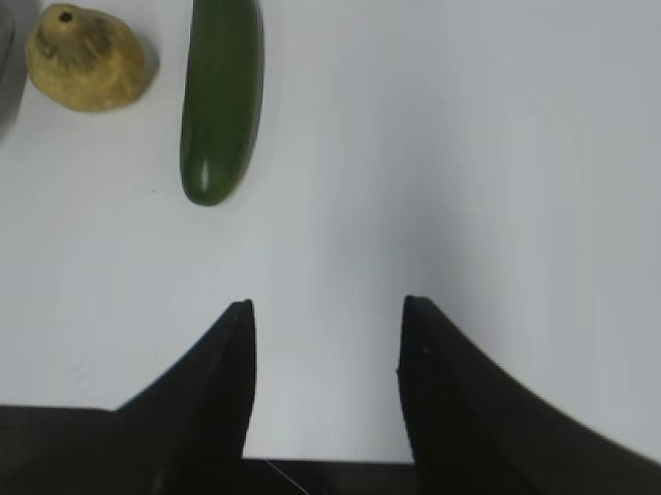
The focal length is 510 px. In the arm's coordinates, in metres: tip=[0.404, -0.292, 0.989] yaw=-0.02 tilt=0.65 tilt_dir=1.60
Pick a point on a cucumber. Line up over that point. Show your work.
Cucumber: at (225, 52)
Spot straight below the gripper: (334, 340)
Error right in the picture ≈ -0.070 m
Error up in the picture ≈ 0.189 m
Picture right, in the arm's axes = (cos(yaw), sin(yaw)) = (cos(-0.02), sin(-0.02)) = (1.000, -0.020)
Picture up, in the arm's axes = (-sin(yaw), cos(yaw)) = (0.020, 1.000)
Move = error right × picture right + error up × picture up = -0.070 × (1.000, -0.020) + 0.189 × (0.020, 1.000) = (-0.066, 0.190) m
Target = tip + move = (0.404, -0.292) + (-0.066, 0.190) = (0.338, -0.102) m
Length of the move = √((-0.066)² + 0.190²) = 0.201 m
Lined up before moving (within 0.02 m)? 0.201 ≥ 0.02, so no
